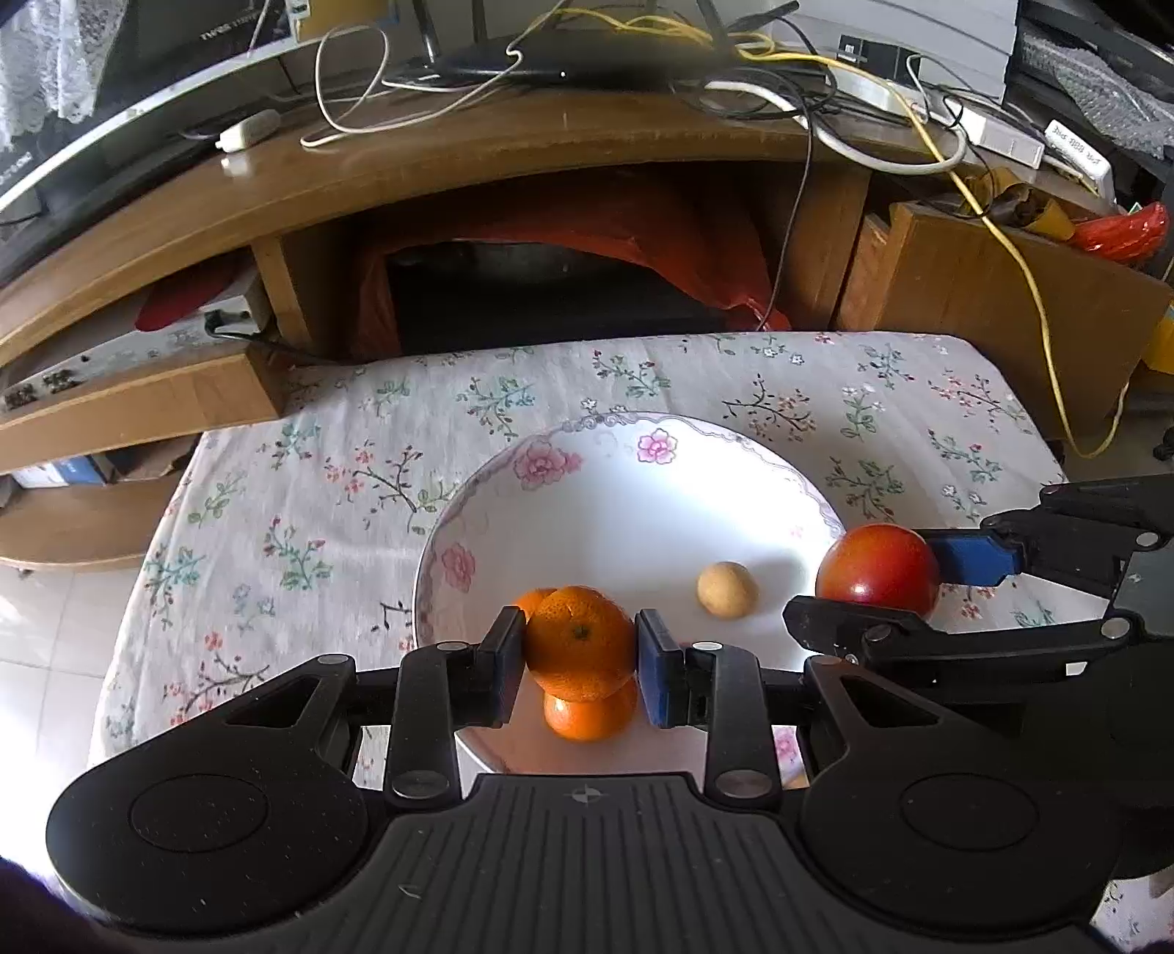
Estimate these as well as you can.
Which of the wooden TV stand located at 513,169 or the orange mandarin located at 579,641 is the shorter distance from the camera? the orange mandarin
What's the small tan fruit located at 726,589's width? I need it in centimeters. 2.6 centimeters
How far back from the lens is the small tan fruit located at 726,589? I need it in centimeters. 20.8 centimeters
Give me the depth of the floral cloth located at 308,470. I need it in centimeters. 27.8 centimeters
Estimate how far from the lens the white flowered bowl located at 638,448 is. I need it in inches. 10.0 inches
